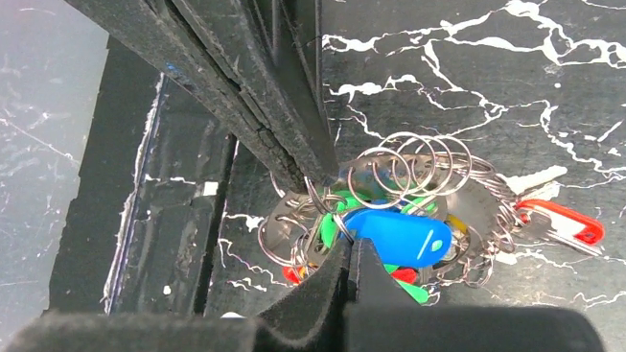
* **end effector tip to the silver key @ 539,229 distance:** 5.3 inches
